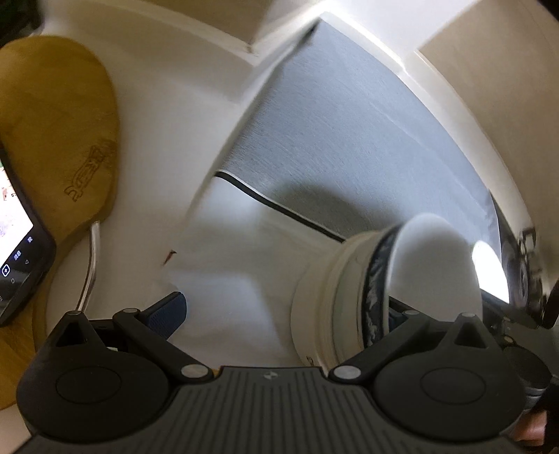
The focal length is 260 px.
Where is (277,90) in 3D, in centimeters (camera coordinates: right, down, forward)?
(0.4, -13.5, 23.0)

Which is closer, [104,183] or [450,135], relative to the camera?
[104,183]

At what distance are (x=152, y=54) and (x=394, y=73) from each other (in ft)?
1.097

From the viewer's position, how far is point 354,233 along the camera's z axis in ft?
0.761

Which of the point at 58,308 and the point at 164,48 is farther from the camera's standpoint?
the point at 164,48

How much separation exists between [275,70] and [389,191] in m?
0.179

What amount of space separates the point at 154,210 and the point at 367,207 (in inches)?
7.59

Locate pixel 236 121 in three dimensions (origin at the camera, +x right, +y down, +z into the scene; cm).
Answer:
(-3.3, -9.4, 21.4)

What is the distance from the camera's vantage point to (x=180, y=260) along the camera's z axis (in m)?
0.169

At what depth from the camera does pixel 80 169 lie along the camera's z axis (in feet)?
0.465

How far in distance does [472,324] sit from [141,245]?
7.35 inches

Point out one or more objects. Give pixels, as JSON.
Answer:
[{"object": "stove burner", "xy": [521, 275]}, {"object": "dark blue patterned band", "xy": [375, 289]}, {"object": "wooden board", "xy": [52, 123]}]

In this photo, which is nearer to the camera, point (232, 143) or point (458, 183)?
point (232, 143)

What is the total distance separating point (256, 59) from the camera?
0.584ft

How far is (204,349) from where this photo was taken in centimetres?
15.8

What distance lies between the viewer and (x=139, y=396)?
4.7cm

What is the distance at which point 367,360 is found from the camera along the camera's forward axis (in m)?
0.065

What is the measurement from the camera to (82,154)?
143 mm
